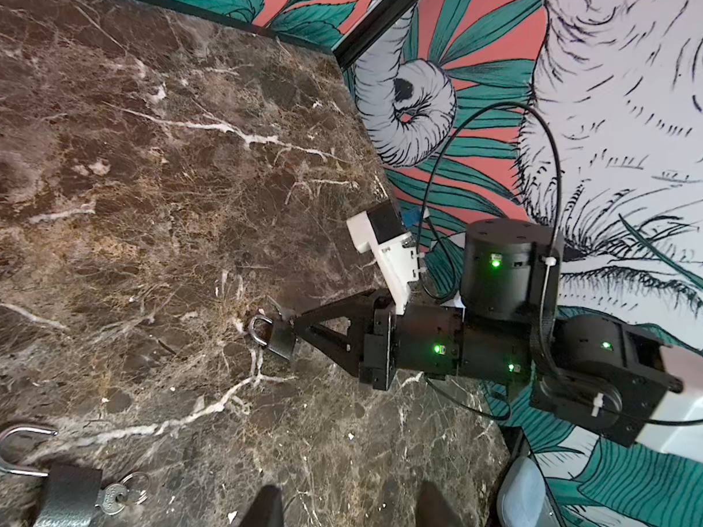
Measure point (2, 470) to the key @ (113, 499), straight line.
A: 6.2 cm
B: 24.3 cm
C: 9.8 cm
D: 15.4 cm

A

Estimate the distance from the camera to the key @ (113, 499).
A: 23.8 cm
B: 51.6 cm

A

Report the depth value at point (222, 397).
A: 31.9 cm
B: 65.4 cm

A

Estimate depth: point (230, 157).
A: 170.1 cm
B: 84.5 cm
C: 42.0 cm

C

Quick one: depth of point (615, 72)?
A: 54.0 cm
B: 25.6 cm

A

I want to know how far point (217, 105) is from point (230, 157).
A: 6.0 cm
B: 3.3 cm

A

